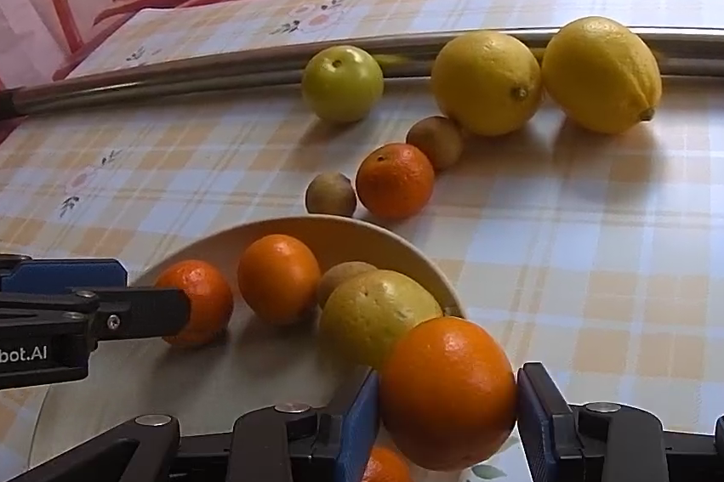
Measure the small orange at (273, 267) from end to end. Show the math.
Physical size ≈ 3.8 cm
Opposite edges: (259, 238), (300, 319)
Size in the image = sqrt((300 - 259)^2 + (319 - 238)^2) = 91 px
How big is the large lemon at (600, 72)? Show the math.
Physical size ≈ 6.0 cm
Opposite edges: (562, 28), (642, 121)
Size in the image = sqrt((642 - 562)^2 + (121 - 28)^2) = 123 px
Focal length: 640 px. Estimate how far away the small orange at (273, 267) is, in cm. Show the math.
Depth = focal length * physical size / size in the image = 640 * 3.8 / 91 = 26.7 cm
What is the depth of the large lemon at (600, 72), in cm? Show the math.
Depth = focal length * physical size / size in the image = 640 * 6.0 / 123 = 31.2 cm
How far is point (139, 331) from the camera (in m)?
0.206
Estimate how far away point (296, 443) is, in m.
0.095
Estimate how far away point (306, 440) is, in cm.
9.7
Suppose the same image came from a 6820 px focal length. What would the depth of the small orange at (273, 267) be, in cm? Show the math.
Depth = focal length * physical size / size in the image = 6820 * 3.8 / 91 = 284.8 cm
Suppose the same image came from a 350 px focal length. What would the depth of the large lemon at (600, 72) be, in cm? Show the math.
Depth = focal length * physical size / size in the image = 350 * 6.0 / 123 = 17.1 cm
